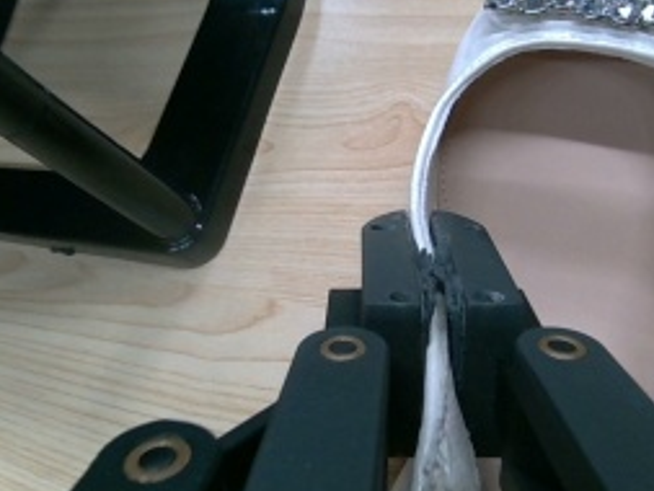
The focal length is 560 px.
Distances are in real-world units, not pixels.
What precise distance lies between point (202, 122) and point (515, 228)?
121 millimetres

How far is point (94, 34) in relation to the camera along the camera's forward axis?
27.9 centimetres

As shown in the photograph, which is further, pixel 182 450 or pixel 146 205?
pixel 146 205

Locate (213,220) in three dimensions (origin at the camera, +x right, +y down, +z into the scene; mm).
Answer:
(-38, -8, 194)

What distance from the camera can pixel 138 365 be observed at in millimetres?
195

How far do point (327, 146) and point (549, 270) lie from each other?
0.296ft

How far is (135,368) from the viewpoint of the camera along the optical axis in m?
0.195

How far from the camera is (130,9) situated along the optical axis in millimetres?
276

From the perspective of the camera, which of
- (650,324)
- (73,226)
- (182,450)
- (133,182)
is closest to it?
(182,450)

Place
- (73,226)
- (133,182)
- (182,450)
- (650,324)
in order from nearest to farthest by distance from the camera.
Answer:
1. (182,450)
2. (650,324)
3. (133,182)
4. (73,226)

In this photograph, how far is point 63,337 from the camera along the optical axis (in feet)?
0.697

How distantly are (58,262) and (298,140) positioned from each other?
0.352ft

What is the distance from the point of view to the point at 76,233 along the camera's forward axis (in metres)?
0.214

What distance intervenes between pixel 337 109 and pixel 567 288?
105mm

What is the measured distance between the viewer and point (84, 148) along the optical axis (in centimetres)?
15.2

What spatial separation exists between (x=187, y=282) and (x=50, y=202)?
7.0 centimetres

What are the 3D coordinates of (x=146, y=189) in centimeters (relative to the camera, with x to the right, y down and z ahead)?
(-5.4, -1.7, 17.3)

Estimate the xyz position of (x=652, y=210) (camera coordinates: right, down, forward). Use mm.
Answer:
(85, -9, 139)

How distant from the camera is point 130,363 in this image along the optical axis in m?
0.197

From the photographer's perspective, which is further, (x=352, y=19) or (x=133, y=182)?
(x=352, y=19)

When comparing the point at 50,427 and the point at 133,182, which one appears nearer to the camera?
the point at 133,182

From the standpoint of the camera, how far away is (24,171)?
238 millimetres

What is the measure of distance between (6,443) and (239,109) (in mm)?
141
